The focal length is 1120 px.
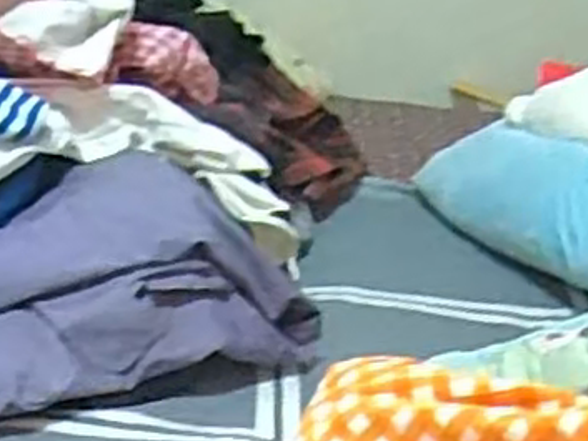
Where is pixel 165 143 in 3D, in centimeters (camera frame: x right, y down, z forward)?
(-12.6, -7.6, 110.1)

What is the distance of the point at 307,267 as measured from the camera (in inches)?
48.73

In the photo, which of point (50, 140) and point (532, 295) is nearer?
point (50, 140)

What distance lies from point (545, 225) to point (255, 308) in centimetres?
35.1

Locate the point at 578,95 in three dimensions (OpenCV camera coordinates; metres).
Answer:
(0.303, -0.133, 1.255)

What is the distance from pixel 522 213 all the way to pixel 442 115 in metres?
0.49

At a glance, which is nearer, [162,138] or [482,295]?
[162,138]

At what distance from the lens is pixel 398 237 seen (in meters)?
1.33

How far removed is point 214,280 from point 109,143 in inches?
7.95

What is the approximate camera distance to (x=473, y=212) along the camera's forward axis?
128.8 cm

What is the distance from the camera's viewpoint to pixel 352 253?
1.28m

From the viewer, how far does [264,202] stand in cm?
111.7

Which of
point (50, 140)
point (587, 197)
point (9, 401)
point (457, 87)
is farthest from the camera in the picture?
point (457, 87)

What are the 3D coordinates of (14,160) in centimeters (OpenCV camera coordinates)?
(-25.5, -5.5, 100.8)

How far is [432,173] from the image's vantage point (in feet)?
4.43

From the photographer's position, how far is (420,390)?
763 mm

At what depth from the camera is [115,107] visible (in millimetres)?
1082

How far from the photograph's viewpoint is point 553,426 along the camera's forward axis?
2.161ft

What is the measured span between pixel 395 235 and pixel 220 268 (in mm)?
415

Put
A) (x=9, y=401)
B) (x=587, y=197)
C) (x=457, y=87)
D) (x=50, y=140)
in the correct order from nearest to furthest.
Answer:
1. (x=9, y=401)
2. (x=50, y=140)
3. (x=587, y=197)
4. (x=457, y=87)

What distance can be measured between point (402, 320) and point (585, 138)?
263 millimetres

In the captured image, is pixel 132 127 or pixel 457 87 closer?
pixel 132 127

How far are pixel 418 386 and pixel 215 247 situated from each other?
265mm
